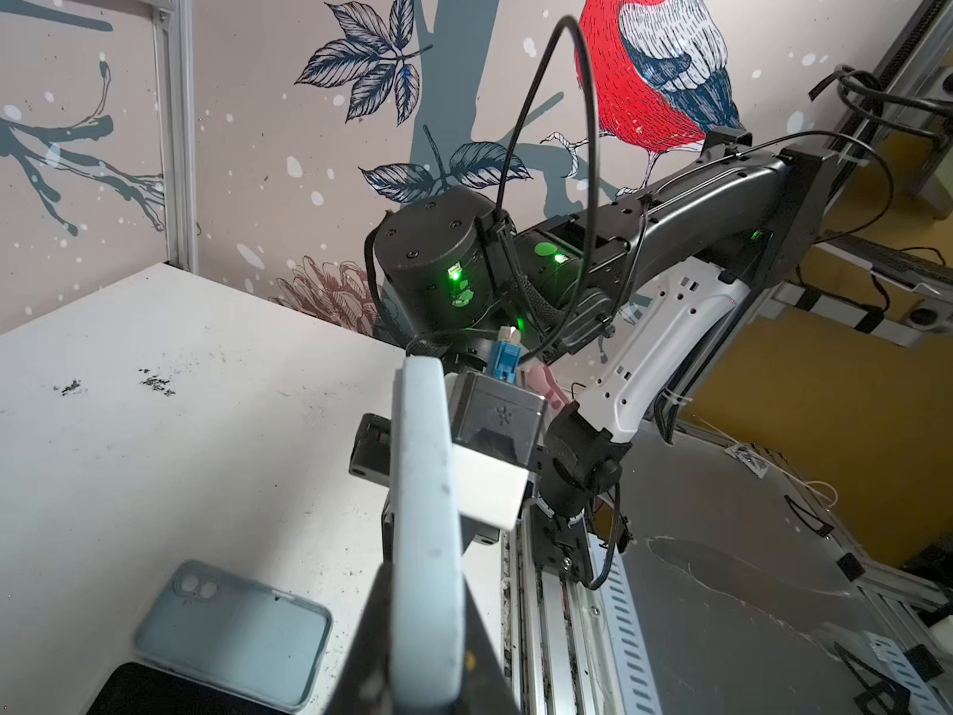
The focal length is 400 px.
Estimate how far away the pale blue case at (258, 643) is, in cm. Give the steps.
Actual size ≈ 15.1 cm
Opposite edges: (152, 605), (319, 665)
Apparent size = sqrt((319 - 152)^2 + (665 - 605)^2) = 177 px
Depth = focal length * actual size / apparent size = 400 * 15.1 / 177 = 34.1 cm
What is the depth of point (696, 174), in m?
0.332
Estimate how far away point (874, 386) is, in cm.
73.9
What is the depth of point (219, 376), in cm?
58.6
